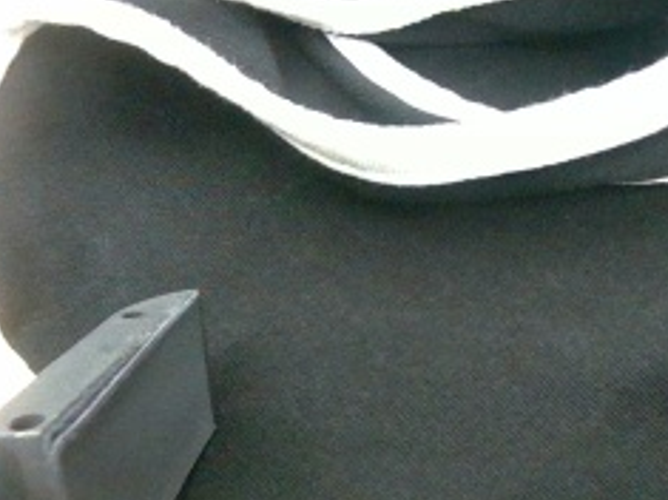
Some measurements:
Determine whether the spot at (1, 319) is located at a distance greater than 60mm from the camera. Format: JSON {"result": true}
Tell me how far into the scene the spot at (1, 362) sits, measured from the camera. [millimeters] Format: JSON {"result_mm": 108}
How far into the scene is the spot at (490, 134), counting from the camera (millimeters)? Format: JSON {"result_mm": 94}
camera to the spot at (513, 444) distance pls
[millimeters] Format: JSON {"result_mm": 88}
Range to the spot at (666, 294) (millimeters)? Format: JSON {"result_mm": 99}
